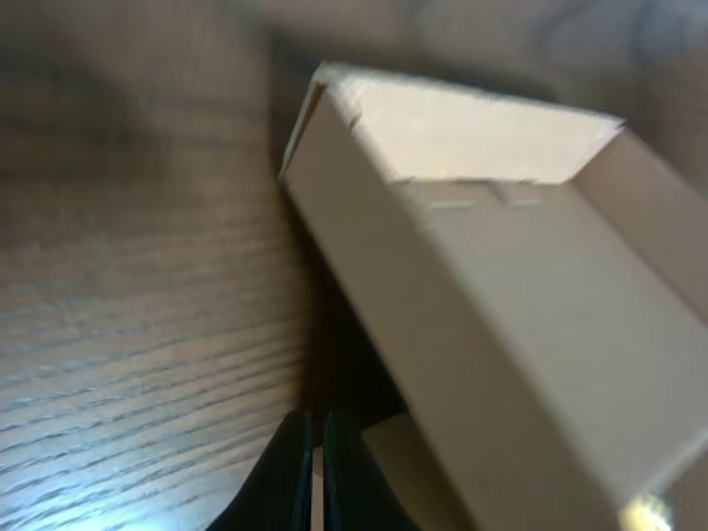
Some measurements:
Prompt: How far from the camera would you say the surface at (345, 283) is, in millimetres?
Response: 151 mm

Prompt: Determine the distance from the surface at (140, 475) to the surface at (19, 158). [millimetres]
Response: 99 mm

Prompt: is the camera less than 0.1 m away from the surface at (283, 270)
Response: no

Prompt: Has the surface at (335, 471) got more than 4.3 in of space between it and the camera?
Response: no

